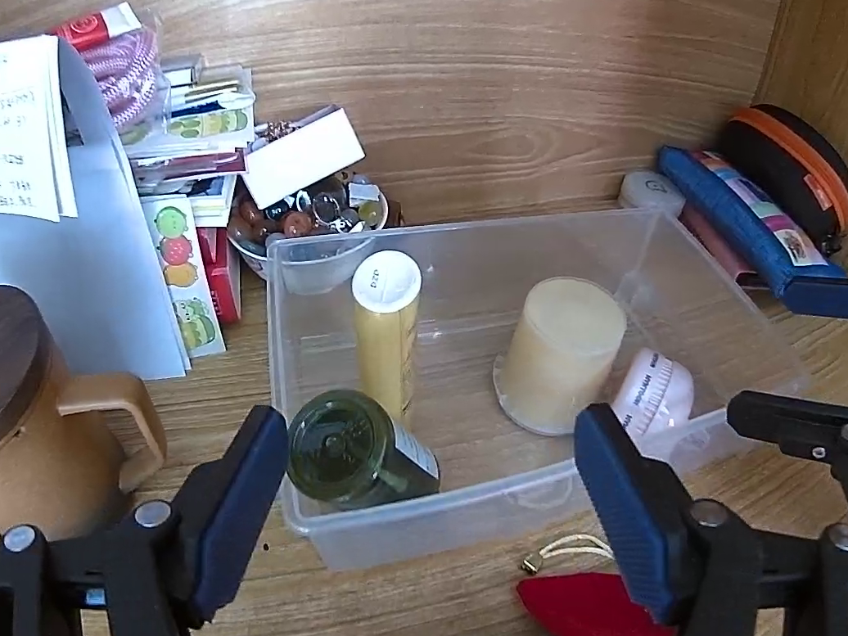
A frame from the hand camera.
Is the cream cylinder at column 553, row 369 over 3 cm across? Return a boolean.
true
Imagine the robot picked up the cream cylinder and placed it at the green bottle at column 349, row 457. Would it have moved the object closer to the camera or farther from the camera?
closer
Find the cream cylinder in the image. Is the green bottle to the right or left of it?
left
